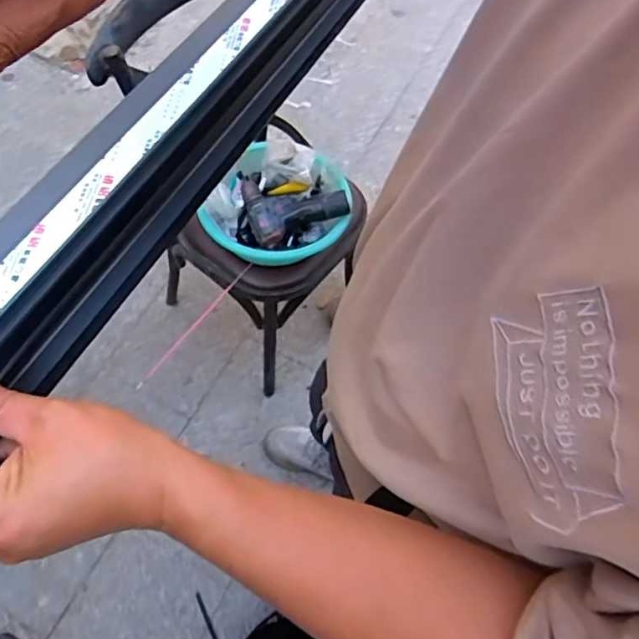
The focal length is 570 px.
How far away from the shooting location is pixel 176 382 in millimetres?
1483

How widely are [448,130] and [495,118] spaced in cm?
5.0

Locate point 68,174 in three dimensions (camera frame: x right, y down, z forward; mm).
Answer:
(-177, -102, 376)

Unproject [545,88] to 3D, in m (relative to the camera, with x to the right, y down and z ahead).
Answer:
(0.097, -0.102, 0.265)

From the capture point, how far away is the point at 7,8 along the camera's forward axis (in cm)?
19.5

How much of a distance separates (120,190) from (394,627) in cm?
31.4

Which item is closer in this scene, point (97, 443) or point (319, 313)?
point (97, 443)

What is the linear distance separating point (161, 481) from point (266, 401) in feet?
3.922

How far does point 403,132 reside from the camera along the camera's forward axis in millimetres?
2016

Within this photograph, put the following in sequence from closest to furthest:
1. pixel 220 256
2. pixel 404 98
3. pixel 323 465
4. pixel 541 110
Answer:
1. pixel 541 110
2. pixel 220 256
3. pixel 323 465
4. pixel 404 98

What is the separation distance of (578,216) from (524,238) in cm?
2.7

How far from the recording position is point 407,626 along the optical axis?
0.298 meters

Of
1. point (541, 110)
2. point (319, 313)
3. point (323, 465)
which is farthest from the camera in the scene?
point (319, 313)

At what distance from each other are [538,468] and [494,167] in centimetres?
13.9

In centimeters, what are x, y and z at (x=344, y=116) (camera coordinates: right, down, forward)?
(7.2, -71.8, 202.3)

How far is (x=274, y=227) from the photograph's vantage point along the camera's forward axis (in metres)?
1.123

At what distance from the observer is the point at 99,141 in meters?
0.392

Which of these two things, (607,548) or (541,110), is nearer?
(607,548)

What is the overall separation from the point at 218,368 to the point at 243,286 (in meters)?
0.413

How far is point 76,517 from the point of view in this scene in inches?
11.49

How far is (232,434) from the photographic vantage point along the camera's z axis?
1.445 m

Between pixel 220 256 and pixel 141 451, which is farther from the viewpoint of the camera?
pixel 220 256

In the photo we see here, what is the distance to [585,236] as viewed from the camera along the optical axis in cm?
23.3
